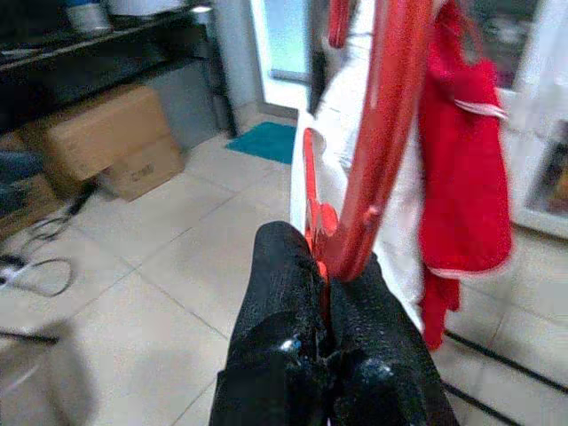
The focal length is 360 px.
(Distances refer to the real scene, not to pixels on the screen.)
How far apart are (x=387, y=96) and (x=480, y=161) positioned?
1.354 ft

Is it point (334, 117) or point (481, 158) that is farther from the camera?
point (334, 117)

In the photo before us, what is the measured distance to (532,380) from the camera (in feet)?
2.742

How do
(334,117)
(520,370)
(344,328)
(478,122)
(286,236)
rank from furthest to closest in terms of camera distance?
(520,370), (334,117), (478,122), (286,236), (344,328)

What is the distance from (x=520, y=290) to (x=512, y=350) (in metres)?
0.197

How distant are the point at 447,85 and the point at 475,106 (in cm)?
4.9

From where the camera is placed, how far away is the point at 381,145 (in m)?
0.067

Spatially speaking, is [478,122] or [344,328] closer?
[344,328]

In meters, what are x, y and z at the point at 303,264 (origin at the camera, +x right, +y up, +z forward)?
(0.004, -0.011, 0.072)

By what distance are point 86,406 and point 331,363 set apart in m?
1.106

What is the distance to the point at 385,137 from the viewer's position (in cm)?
6.6

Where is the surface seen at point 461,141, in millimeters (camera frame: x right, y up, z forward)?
(216, 82, 434)

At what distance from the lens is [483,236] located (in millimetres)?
443

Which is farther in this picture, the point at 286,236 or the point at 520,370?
the point at 520,370

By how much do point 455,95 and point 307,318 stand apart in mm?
455

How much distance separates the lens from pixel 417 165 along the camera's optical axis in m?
0.515

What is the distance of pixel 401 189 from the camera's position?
53.2 cm

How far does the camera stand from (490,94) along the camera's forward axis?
403 mm

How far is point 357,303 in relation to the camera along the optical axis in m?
0.063

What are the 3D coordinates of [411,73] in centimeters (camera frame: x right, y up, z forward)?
(2.2, 2.3, 6.1)

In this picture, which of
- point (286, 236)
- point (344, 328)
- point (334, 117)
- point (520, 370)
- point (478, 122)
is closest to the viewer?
point (344, 328)

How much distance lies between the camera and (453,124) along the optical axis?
0.449 meters
